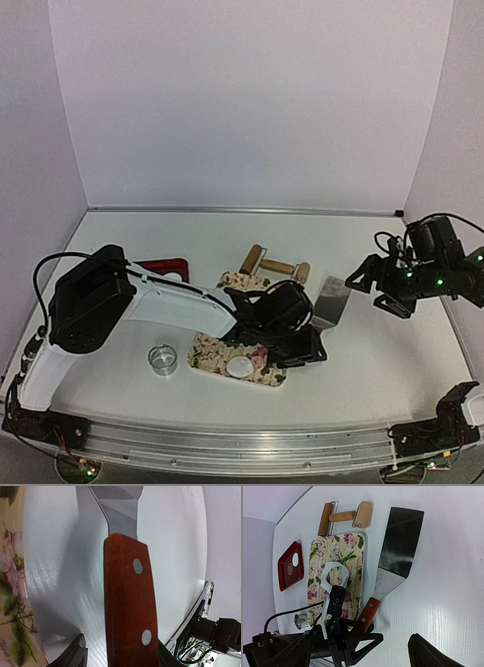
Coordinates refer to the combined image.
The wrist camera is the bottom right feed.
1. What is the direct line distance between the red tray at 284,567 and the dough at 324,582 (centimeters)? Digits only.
35.0
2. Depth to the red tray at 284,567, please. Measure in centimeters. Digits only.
56.4
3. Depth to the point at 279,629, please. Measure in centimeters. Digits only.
66.4
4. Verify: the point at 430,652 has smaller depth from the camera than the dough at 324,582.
yes
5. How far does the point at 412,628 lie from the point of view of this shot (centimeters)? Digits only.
22.9
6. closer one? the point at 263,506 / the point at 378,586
point at 378,586
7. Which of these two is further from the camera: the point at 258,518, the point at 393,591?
point at 258,518
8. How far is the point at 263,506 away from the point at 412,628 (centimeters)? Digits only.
89.8
